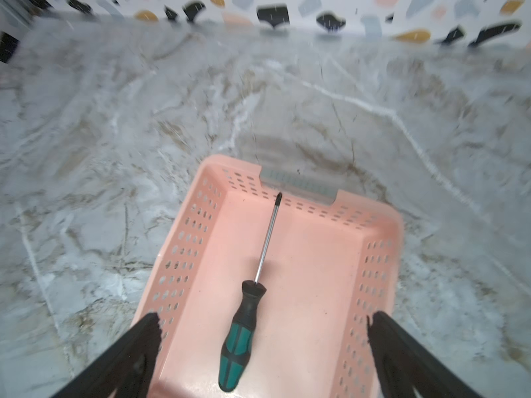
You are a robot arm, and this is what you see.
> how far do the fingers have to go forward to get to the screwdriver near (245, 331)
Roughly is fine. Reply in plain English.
Still 85 mm.
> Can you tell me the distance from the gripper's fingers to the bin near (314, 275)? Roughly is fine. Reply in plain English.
roughly 194 mm
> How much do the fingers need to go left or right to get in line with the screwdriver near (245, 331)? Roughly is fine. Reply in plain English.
Approximately 19 mm left.
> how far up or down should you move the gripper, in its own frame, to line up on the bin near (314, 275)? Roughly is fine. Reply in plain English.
It's 117 mm down.
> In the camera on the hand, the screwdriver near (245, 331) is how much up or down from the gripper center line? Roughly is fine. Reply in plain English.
Should be 132 mm down.
